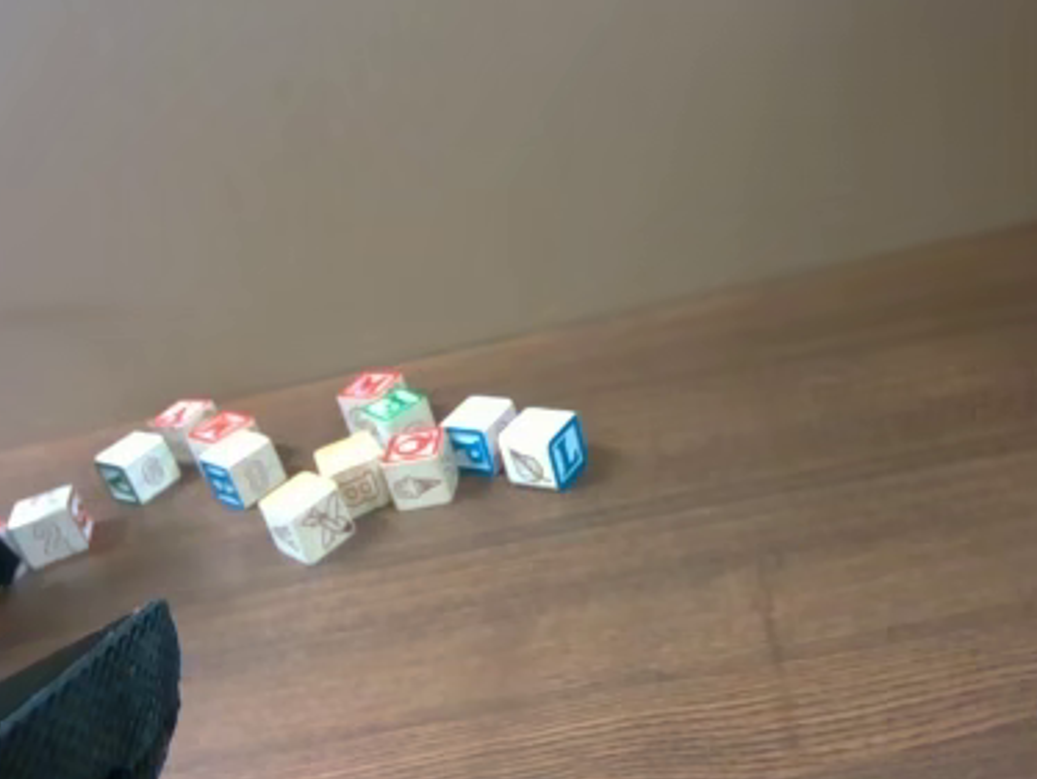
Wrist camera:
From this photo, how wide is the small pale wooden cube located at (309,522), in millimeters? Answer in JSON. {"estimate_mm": 38}
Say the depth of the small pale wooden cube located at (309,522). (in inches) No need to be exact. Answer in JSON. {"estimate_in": 17}
